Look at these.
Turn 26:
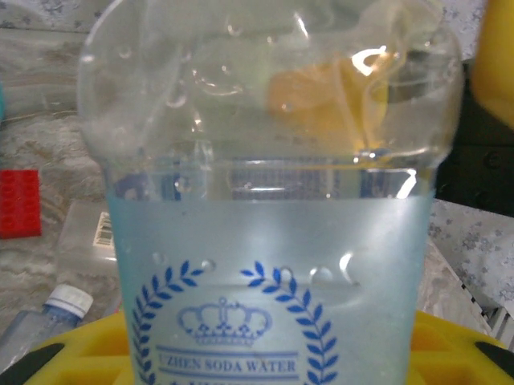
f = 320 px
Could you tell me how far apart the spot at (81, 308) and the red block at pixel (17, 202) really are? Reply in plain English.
Just about 4.8 inches.
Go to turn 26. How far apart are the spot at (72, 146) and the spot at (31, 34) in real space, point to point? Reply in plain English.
Straight line: 7.2 inches.
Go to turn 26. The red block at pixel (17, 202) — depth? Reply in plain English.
Its depth is about 11.3 inches.
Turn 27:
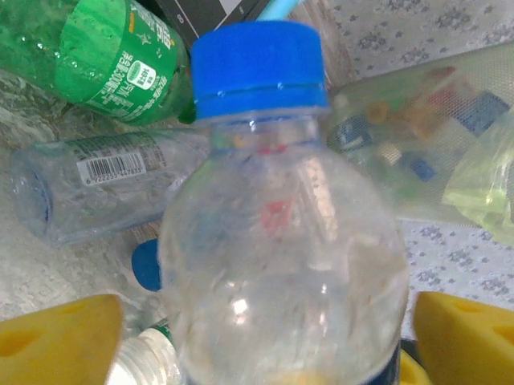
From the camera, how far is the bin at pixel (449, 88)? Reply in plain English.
Somewhere near 14.1 inches.
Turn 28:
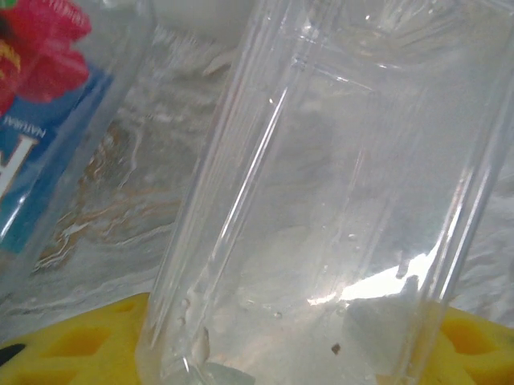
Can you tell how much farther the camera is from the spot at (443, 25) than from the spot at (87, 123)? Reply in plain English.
That's about 4.9 inches.
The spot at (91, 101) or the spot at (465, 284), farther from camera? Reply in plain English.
The spot at (465, 284), by depth.
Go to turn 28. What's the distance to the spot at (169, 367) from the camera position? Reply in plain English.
The spot at (169, 367) sits about 2.7 inches away.
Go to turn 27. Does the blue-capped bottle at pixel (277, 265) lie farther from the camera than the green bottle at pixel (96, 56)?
No
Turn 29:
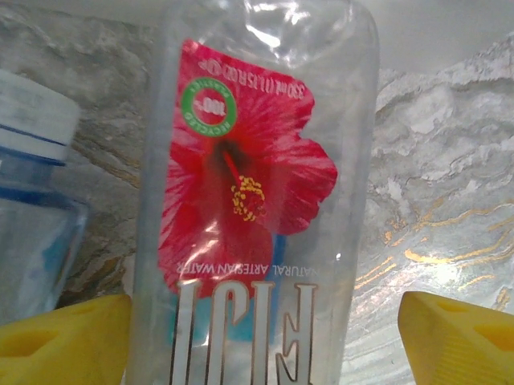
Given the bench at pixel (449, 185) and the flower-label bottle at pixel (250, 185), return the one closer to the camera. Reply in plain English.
It looks like the flower-label bottle is nearer.
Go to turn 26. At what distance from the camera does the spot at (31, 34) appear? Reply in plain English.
Its depth is about 16.1 inches.
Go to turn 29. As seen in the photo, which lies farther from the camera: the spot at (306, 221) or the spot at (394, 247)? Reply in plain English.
The spot at (394, 247) is the more distant one.
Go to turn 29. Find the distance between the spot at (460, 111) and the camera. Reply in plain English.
The depth is 5.2 inches.
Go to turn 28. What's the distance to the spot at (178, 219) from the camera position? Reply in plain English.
6.0 inches or so.
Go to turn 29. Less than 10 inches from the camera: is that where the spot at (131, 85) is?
Yes
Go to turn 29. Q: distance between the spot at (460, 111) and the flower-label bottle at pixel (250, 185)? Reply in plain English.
About 4.4 inches.
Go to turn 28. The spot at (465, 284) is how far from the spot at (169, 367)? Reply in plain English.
8.4 inches
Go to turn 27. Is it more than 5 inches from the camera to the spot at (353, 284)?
No
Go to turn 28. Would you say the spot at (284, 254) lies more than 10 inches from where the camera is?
No
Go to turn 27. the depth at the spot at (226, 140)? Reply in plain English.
3.7 inches or so.
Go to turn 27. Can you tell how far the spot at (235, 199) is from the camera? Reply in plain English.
The depth is 3.5 inches.
